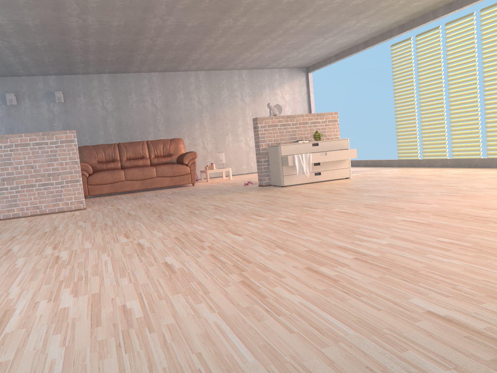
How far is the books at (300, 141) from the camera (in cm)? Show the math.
Edges: (293, 141), (309, 141)
Actual size: about 23.5 cm
Size in the image = 309 - 293 = 16 px
Focal length: about 430 px
Distance = focal length * actual size / size in the image = 430 * 23.5 / 16 = 631.6 cm
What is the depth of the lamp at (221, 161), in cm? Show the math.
Edges: (220, 152), (221, 168)
Actual size: about 34.1 cm
Size in the image = sqrt((221 - 220)^2 + (168 - 152)^2) = 16 px
Distance = focal length * actual size / size in the image = 430 * 34.1 / 16 = 916.4 cm
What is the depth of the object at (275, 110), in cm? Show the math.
Edges: (267, 107), (281, 107)
Actual size: about 22.4 cm
Size in the image = 281 - 267 = 14 px
Distance = focal length * actual size / size in the image = 430 * 22.4 / 14 = 688.0 cm
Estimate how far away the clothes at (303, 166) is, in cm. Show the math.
Edges: (307, 153), (307, 177)
Actual size: about 34.0 cm
Size in the image = 177 - 153 = 24 px
Distance = focal length * actual size / size in the image = 430 * 34.0 / 24 = 609.2 cm
